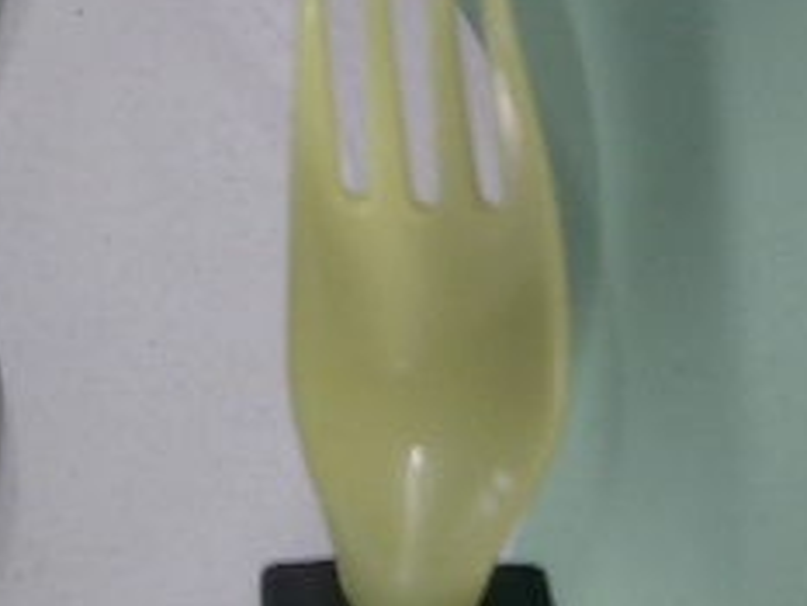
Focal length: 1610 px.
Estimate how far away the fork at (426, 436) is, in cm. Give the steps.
Actual size ≈ 2.4 cm
Opposite edges: (303, 436), (555, 436)
Apparent size = 555 - 303 = 252 px
Distance = focal length × actual size / apparent size = 1610 × 2.4 / 252 = 15.3 cm
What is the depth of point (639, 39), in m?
0.27
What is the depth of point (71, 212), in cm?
26.6
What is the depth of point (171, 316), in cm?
27.0
